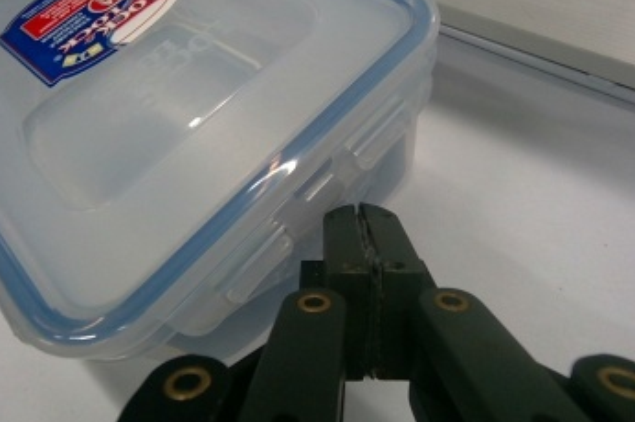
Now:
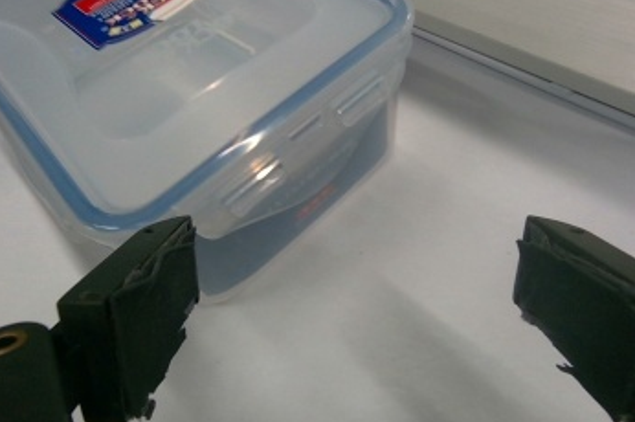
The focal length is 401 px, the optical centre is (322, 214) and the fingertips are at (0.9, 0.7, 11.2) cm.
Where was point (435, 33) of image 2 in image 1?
[448, 24]
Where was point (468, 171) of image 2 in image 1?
[501, 187]
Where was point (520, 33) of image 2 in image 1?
[548, 19]
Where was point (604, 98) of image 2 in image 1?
out of view
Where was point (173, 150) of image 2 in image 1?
[157, 212]
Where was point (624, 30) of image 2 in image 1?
out of view
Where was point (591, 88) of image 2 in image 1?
out of view
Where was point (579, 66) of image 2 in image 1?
[623, 55]
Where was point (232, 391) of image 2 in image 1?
out of view
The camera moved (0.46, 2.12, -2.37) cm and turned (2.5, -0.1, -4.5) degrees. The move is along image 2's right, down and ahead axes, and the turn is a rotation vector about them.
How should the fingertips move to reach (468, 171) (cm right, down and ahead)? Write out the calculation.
Same point in image 1: (501, 187)
Lens distortion: small
Corrected for the turn = (501, 187) rotated by (-2.5, 0.1, 4.5) degrees = (503, 219)
Shift in y = 219 − 171 = 48 px
Pixels from centre = 219 − 214 = 5 px
Depth = (focal length × move down − pixels from centre × move ahead) / shift = (401 × 2.12 − 5 × (-2.37)) / 48 = (850.12 − (-11.85)) / 48 = 861.97 / 48 = 18.0 cm
Right of the camera = (x − centre x) × depth / focal length = (468 − 322) × 18.0 / 401 = 6.6 cm
Down from the camera = (y − centre y) × depth / focal length = (171 − 214) × 18.0 / 401 = -1.9 cm
From the fingertips = (right, down, depth) − fingertips = (6.6, -1.9, 18.0) − (0.9, 0.7, 11.2) = (5.7, -2.6, 6.8) cm
Between the fingers? no
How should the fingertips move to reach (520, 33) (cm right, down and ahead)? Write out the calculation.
Same point in image 1: (548, 19)
Lens distortion: small
Corrected for the turn = (548, 19) rotated by (-2.5, 0.1, 4.5) degrees = (558, 58)
Shift in x = 558 − 520 = 38 px
Pixels from centre = 558 − 322 = 236 px
Depth = (focal length × move right − pixels from centre × move ahead) / shift = (401 × 0.46 − 236 × (-2.37)) / 38 = (184.46 − (-559.32)) / 38 = 743.78 / 38 = 19.6 cm
Right of the camera = (x − centre x) × depth / focal length = (520 − 322) × 19.6 / 401 = 9.7 cm
Down from the camera = (y − centre y) × depth / focal length = (33 − 214) × 19.6 / 401 = -8.8 cm
From the fingertips = (right, down, depth) − fingertips = (9.7, -8.8, 19.6) − (0.9, 0.7, 11.2) = (8.8, -9.5, 8.4) cm
Between the fingers? no
